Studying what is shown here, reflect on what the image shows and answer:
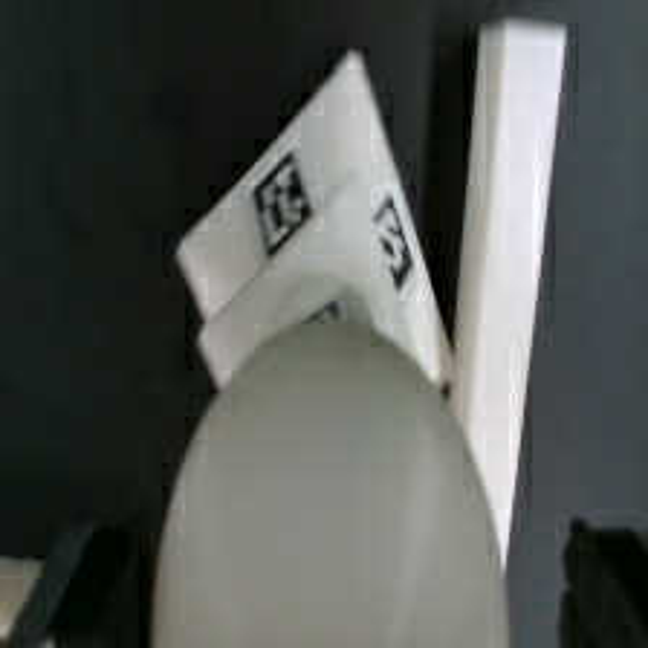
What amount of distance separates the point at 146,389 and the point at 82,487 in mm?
44

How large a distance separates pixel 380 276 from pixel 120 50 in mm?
118

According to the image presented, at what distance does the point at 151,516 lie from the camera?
220mm

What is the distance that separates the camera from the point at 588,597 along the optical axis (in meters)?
0.08

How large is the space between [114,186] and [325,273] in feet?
0.33

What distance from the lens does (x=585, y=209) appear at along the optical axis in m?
0.19

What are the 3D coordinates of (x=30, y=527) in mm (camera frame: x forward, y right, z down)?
(222, -145, 57)

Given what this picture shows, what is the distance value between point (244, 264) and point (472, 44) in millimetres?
103

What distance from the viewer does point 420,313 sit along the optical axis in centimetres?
18.1

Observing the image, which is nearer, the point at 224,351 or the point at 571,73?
the point at 224,351

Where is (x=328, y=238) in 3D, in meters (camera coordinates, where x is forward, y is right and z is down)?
(0.158, 0.000, -0.016)

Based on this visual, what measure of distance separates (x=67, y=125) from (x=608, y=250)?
23.0cm

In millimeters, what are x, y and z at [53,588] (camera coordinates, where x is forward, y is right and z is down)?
(71, -43, 24)

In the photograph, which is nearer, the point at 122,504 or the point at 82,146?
the point at 82,146

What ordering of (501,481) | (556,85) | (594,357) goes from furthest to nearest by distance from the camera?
1. (594,357)
2. (501,481)
3. (556,85)

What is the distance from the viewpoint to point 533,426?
0.21 meters

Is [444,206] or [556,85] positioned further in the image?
[444,206]

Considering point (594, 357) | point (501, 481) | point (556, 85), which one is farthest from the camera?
point (594, 357)

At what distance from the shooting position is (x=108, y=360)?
0.21m

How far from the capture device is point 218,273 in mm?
180

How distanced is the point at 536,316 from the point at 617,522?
0.07m

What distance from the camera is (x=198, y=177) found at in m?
0.19

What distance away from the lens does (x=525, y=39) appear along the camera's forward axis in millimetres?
154
